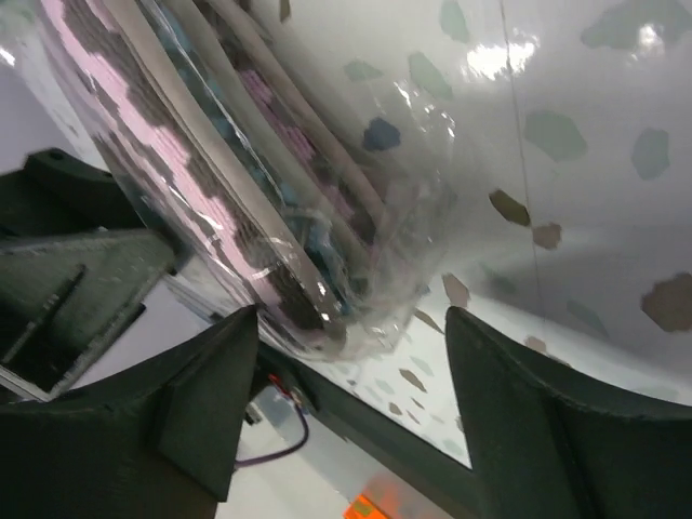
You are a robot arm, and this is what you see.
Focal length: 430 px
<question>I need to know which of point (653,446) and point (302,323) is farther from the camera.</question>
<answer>Point (302,323).</answer>
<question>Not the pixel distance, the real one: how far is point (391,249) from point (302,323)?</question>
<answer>Approximately 39 millimetres.</answer>
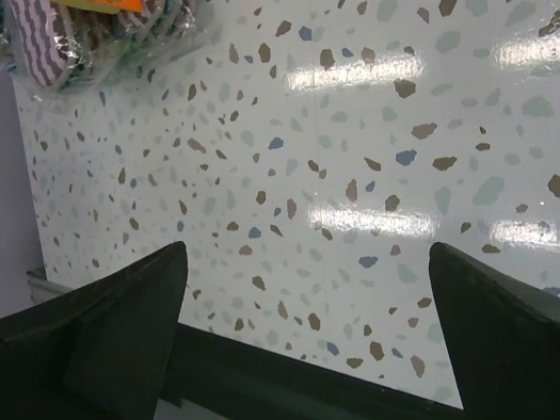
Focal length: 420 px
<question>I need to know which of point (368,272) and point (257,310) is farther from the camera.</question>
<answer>Point (257,310).</answer>
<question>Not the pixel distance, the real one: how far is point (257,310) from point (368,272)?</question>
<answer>Approximately 155 millimetres.</answer>
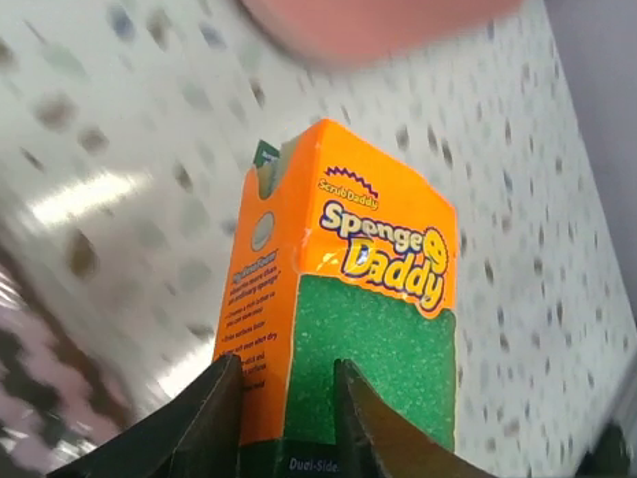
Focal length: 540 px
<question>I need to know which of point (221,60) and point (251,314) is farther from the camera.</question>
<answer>Point (221,60).</answer>
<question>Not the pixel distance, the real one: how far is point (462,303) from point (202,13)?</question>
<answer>Approximately 312 millimetres.</answer>
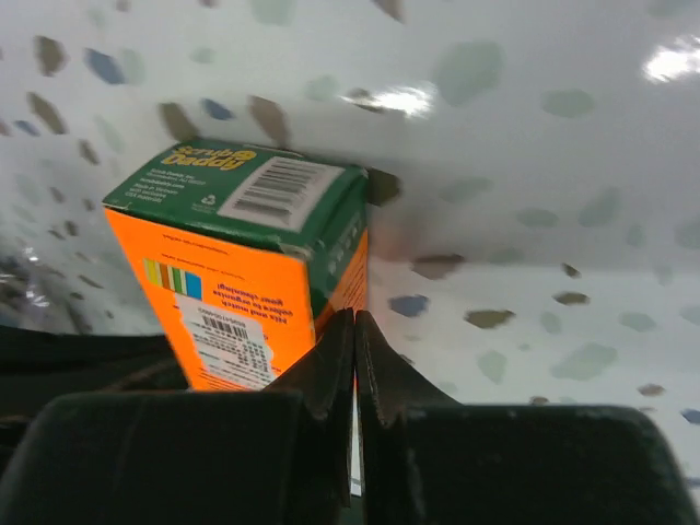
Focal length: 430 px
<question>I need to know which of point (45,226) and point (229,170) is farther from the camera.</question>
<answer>Point (45,226).</answer>
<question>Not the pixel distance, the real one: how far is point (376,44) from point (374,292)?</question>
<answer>Approximately 96 millimetres.</answer>
